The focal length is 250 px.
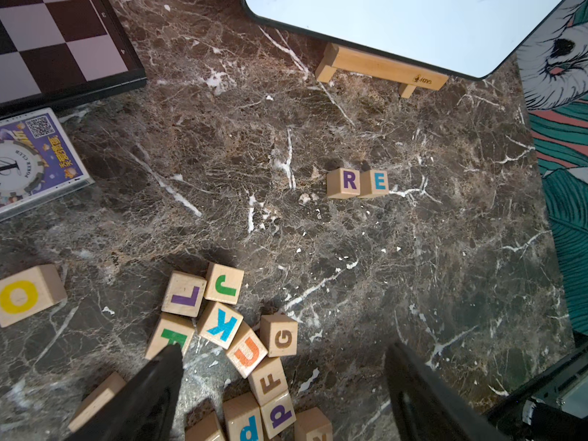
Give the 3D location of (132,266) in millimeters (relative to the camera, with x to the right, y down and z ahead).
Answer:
(-146, 39, 217)

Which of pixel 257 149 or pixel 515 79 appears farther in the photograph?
pixel 515 79

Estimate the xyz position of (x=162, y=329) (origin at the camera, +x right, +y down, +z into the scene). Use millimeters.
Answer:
(-107, 82, 197)

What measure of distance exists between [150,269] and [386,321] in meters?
0.295

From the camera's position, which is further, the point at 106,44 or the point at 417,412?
the point at 106,44

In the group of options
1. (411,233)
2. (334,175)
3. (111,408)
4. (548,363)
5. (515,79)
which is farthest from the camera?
(515,79)

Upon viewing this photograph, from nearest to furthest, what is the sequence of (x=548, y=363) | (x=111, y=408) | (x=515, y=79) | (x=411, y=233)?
1. (x=111, y=408)
2. (x=411, y=233)
3. (x=548, y=363)
4. (x=515, y=79)

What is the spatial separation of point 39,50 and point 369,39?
320 millimetres

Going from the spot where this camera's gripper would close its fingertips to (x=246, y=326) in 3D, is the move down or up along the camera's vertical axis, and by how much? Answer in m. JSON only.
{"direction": "down", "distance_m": 0.045}

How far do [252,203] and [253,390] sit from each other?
0.174 meters

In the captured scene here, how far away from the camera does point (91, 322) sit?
0.655 feet

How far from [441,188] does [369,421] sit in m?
0.338

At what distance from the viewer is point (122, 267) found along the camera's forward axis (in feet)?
0.699

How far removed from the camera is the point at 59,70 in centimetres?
18.3

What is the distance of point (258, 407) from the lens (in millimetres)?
227

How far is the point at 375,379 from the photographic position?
0.324 m

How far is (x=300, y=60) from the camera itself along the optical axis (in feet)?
1.057

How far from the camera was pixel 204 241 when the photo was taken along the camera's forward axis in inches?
9.70

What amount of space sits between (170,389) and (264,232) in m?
0.196

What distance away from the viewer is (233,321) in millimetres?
223

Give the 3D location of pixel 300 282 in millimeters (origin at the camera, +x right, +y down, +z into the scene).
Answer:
(6, 67, 290)

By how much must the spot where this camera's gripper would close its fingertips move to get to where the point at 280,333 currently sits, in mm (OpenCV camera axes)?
(-9, 54, 145)

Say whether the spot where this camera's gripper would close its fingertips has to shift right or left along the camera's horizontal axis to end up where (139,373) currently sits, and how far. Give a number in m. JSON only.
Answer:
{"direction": "left", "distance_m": 0.042}

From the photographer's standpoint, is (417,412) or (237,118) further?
(237,118)

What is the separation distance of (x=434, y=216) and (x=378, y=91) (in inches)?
8.00

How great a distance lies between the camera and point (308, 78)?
32.5cm

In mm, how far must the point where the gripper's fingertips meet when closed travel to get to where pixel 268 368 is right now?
159
